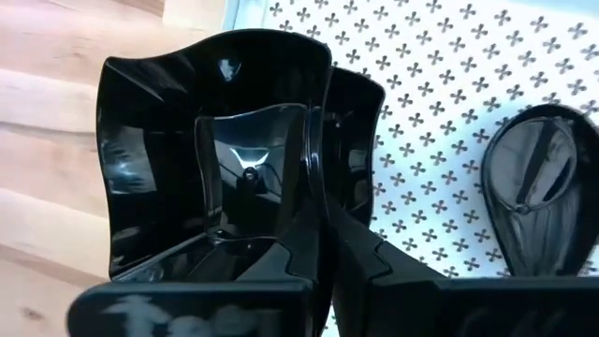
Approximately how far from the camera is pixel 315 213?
0.309 ft

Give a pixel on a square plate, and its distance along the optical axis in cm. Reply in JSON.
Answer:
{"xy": [207, 149], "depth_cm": 13.9}

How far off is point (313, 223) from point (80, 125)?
0.199m

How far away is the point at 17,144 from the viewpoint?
0.725 feet

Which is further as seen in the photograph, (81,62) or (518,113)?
(81,62)

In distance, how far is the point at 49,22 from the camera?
205 millimetres

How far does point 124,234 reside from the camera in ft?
0.398

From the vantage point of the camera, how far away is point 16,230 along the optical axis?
229 millimetres

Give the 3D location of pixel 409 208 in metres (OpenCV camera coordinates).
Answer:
(0.059, 0.022, 0.161)

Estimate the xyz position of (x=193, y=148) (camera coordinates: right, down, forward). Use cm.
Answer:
(-4.7, -0.9, 13.8)

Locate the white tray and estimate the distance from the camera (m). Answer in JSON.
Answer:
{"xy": [440, 103], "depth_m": 0.154}

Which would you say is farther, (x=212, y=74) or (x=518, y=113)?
(x=518, y=113)

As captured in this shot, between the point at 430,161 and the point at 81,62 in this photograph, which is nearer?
the point at 430,161

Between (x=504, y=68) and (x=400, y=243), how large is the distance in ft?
0.331

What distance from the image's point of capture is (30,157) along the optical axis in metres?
0.219

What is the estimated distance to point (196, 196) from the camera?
0.456 feet

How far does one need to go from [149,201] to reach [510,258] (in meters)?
0.160

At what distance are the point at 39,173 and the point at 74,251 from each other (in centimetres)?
6.2

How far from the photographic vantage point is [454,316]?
3.7cm
